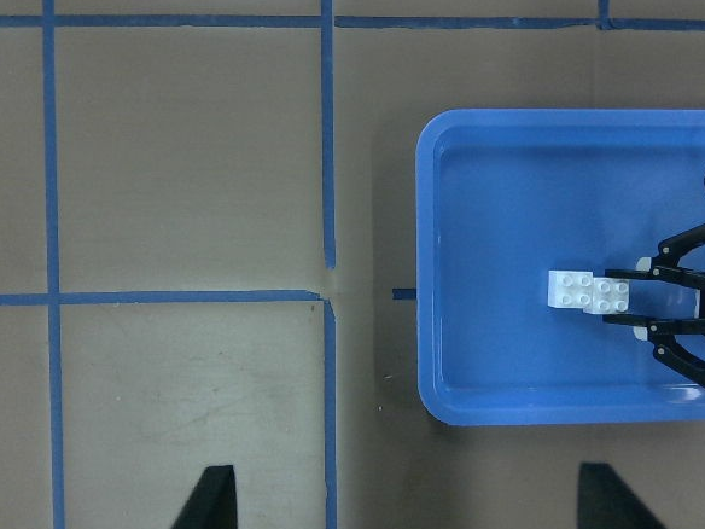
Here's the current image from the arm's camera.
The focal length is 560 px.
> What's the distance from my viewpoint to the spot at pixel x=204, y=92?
49.5 cm.
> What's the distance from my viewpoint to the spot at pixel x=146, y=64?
49.4 cm.
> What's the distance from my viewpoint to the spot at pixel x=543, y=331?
50.0 cm.
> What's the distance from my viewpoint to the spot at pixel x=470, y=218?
49.6 cm.
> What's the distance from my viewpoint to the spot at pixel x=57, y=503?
50.3 cm.
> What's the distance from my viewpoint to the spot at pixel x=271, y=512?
50.4 cm.
